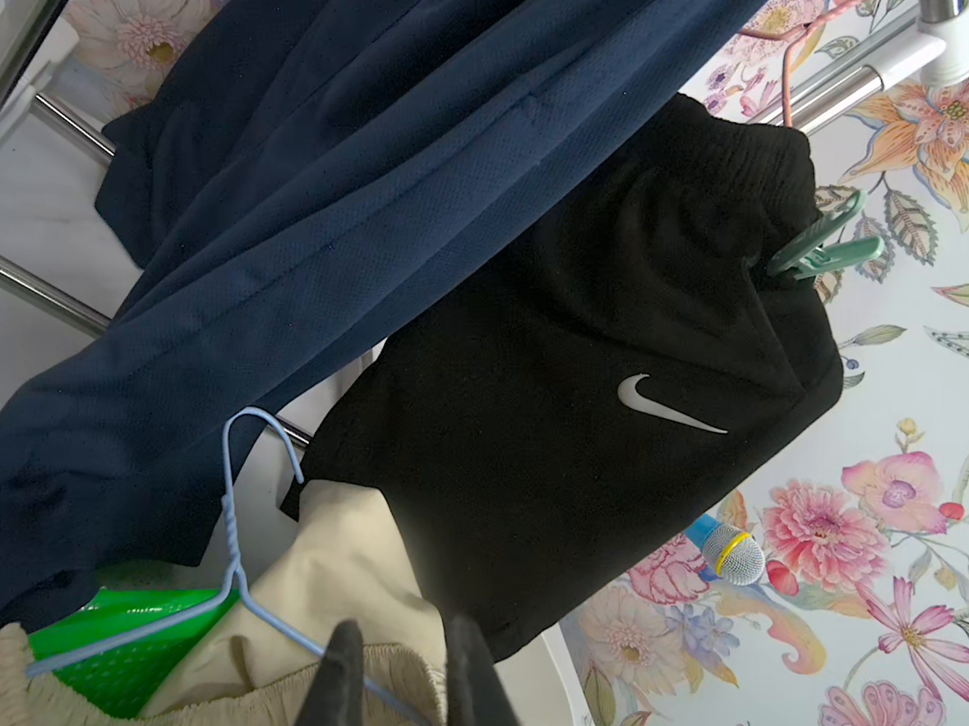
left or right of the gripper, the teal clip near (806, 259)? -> right
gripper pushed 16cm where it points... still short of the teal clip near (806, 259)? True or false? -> true
